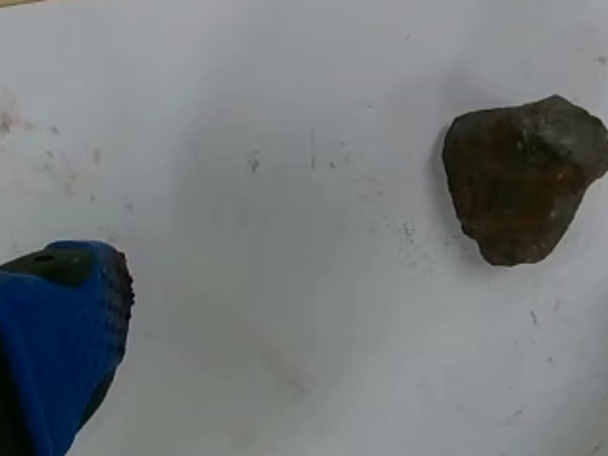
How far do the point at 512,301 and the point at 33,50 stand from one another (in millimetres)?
91

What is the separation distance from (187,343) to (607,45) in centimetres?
8.9

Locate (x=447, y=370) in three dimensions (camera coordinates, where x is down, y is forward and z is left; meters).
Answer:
(0.027, 0.141, -0.027)

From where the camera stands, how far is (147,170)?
0.427ft

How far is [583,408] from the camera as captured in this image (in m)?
0.14

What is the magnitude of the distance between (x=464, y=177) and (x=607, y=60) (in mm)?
31

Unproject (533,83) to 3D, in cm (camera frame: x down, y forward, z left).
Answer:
(-2.4, 12.3, -3.8)

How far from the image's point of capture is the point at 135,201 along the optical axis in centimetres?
13.2

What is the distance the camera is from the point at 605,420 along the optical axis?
14.3 cm

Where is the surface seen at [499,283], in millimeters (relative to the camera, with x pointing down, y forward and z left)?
(10, 135, -35)

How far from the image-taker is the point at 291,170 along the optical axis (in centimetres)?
12.9

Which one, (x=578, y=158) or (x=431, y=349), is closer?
(x=578, y=158)

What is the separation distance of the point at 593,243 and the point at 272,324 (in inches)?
2.35

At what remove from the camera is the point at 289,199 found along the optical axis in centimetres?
13.1

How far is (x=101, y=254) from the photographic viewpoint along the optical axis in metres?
0.11

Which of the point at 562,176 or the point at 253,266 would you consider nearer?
the point at 562,176

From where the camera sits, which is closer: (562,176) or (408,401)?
(562,176)

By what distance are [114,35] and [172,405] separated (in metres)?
0.07

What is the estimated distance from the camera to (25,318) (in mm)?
90

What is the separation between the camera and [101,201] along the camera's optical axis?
132 mm
